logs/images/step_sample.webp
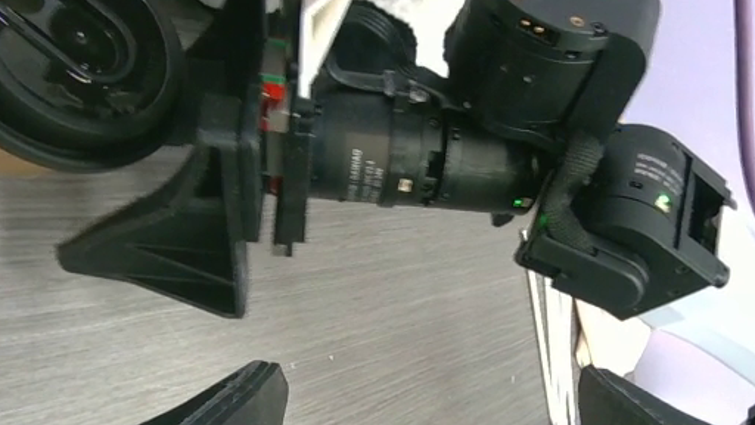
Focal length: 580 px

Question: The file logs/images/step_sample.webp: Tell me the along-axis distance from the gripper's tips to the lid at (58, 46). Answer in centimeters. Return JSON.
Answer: {"value_cm": 11.1}

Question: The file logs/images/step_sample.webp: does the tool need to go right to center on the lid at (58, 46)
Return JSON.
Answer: {"value": false}

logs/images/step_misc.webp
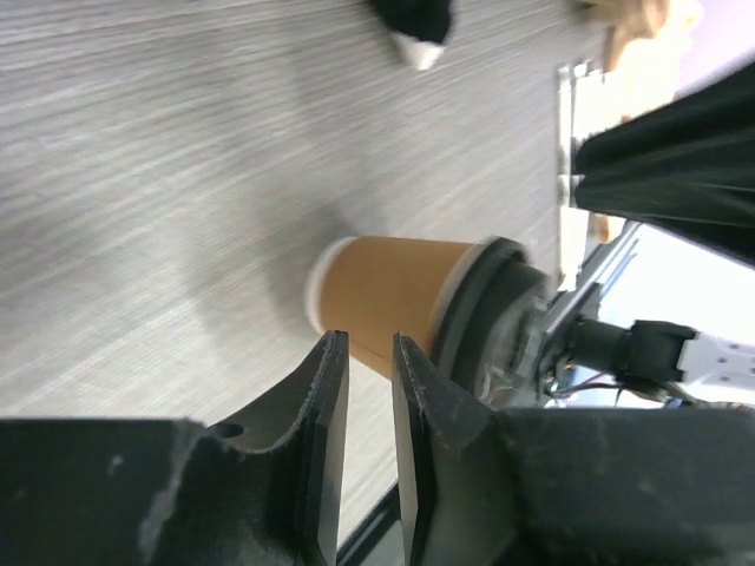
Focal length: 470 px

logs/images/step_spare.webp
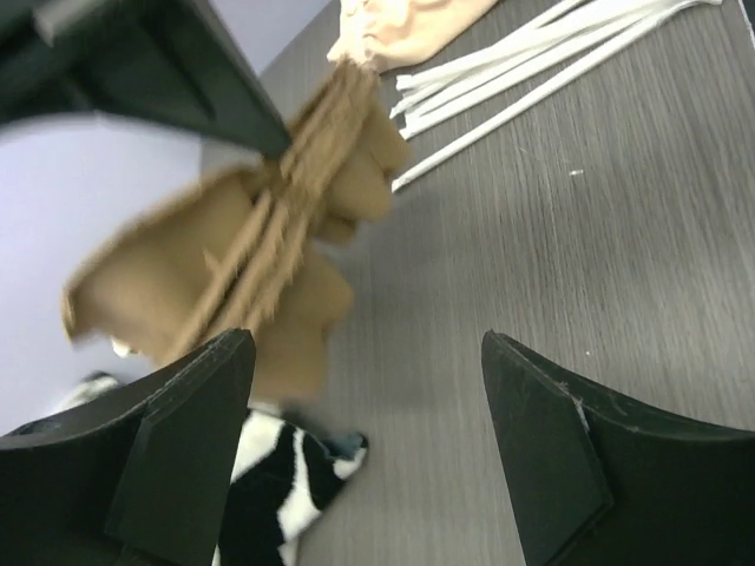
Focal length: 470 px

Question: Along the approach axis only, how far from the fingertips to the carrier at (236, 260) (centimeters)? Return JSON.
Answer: {"value_cm": 4.7}

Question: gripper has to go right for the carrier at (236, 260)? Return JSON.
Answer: {"value": false}

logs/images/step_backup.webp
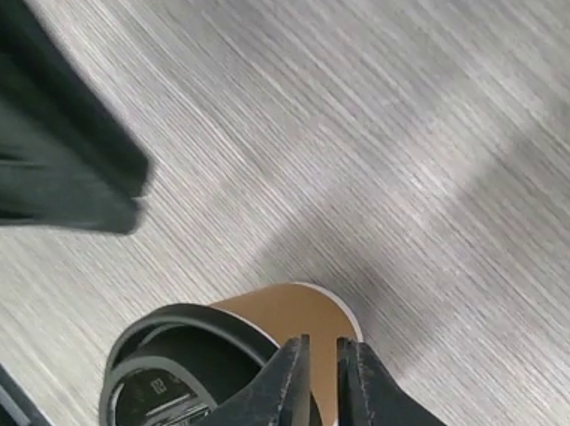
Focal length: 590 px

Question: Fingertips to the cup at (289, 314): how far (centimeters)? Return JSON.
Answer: {"value_cm": 8.1}

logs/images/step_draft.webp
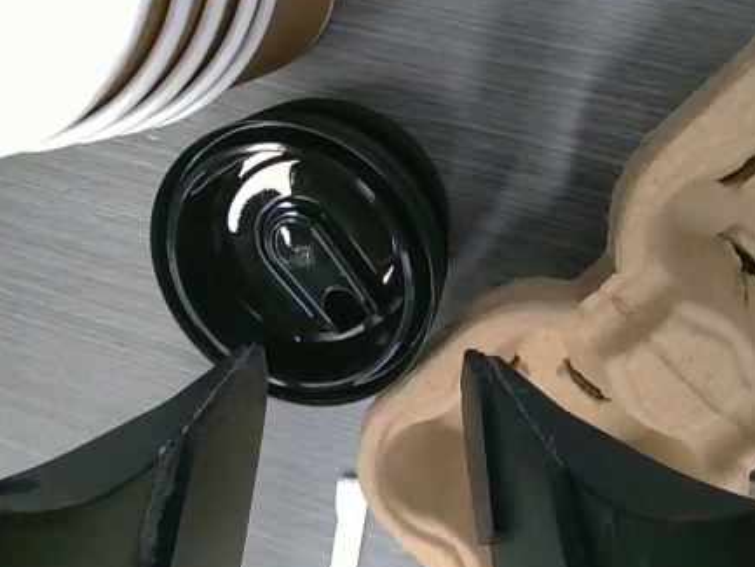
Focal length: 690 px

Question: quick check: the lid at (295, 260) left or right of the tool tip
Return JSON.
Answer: {"value": "left"}

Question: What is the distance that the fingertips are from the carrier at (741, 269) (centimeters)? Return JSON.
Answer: {"value_cm": 13.5}

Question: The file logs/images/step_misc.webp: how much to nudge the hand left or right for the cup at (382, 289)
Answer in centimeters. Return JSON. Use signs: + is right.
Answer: {"right_cm": 0.6}

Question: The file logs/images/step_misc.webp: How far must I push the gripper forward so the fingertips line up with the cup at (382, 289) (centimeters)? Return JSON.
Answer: {"value_cm": 5.1}

